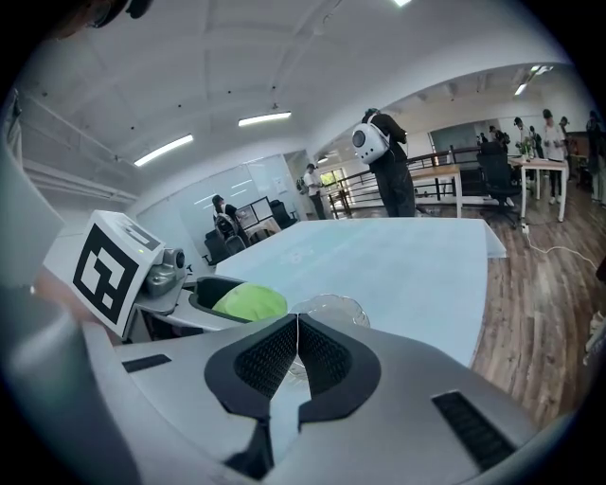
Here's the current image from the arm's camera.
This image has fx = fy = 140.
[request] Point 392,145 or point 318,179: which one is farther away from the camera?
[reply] Point 318,179
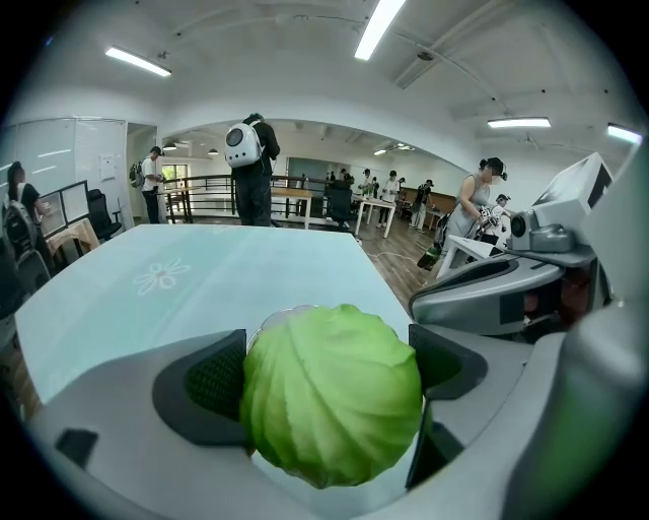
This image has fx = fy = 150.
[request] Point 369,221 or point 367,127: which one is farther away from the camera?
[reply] Point 369,221
